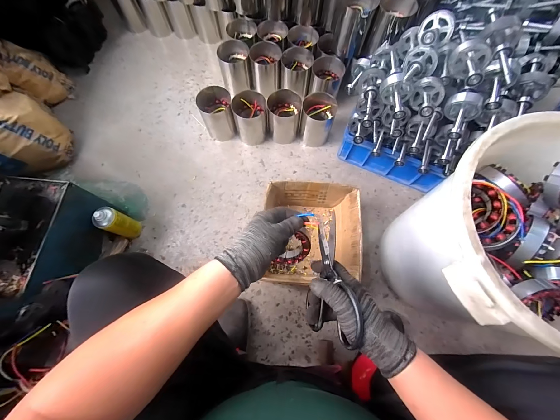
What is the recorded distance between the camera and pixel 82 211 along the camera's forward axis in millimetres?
650

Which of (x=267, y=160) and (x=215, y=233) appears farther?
(x=267, y=160)

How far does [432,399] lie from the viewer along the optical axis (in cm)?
29.0

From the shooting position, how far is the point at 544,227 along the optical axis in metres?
0.461

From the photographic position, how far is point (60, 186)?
0.618 metres

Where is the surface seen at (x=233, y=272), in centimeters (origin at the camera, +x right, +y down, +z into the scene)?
(-6.3, 8.5, 33.2)

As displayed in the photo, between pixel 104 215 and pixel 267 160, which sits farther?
pixel 267 160

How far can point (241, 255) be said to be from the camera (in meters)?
0.339

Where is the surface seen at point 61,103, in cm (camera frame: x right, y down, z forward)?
(-88.0, -42.7, 98.2)

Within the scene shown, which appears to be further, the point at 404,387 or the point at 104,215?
the point at 104,215

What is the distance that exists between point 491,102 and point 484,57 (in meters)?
0.101

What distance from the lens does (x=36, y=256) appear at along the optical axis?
56.7 cm

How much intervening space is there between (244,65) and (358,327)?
0.965 meters

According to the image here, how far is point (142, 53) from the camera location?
3.603 ft

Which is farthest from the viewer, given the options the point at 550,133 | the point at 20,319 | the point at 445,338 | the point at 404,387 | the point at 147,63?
the point at 147,63

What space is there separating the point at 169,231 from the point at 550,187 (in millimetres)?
976

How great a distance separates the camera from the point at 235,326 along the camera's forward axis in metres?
0.678

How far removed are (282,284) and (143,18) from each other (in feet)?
4.266

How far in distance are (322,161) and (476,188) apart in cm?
51.7

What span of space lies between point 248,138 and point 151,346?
0.791m

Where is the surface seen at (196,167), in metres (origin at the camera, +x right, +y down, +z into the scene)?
(-0.316, -0.158, 0.919)

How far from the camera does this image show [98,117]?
981 mm

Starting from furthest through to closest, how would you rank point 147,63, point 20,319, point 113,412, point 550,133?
point 147,63 → point 20,319 → point 550,133 → point 113,412
